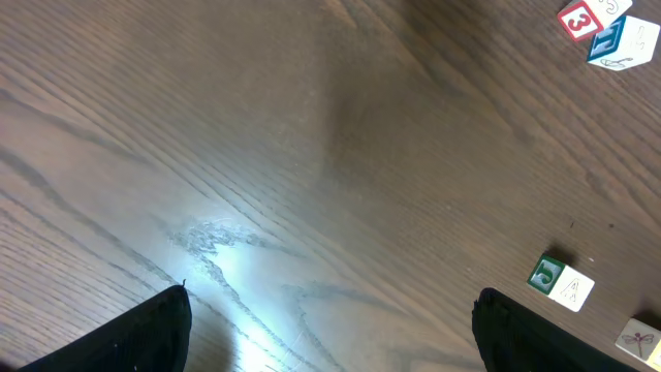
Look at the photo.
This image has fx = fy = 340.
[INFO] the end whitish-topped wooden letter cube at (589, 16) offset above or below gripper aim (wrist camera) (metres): 0.08 up
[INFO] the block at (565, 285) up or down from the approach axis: down
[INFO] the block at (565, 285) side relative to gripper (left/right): right
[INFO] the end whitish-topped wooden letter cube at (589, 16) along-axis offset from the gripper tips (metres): 0.22
